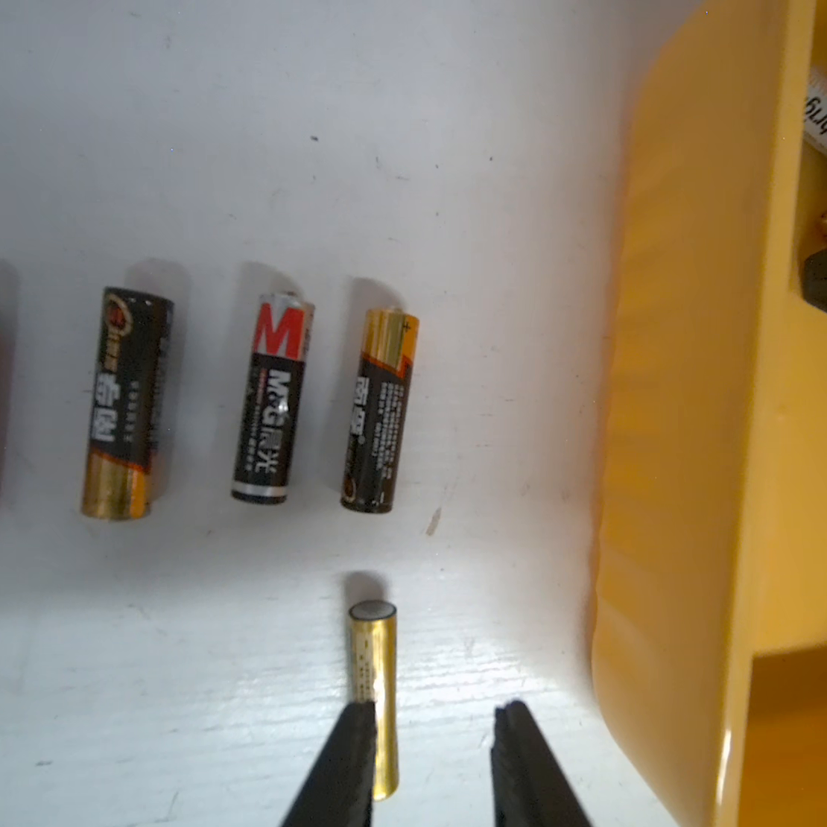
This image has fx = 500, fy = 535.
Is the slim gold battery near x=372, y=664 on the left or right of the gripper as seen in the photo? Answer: I'm going with left.
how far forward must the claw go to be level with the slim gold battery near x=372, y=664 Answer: 1.2 inches along the approach axis.
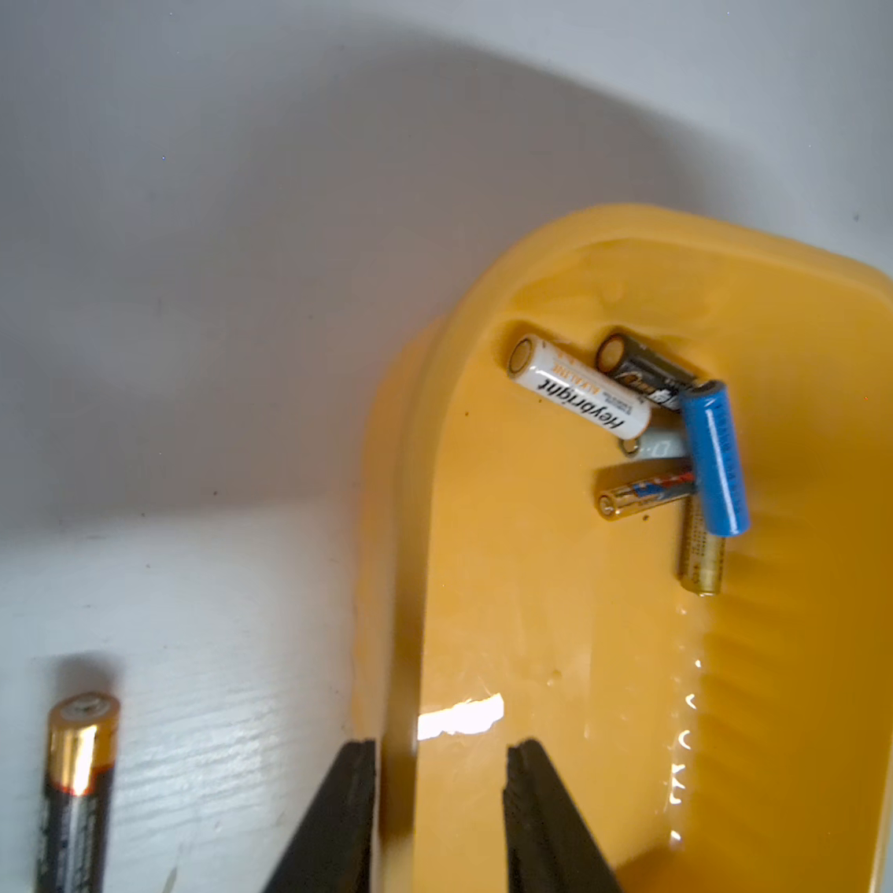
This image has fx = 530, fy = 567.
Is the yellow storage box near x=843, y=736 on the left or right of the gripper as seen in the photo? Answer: I'm going with right.
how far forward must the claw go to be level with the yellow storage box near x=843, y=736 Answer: 2.0 inches along the approach axis.
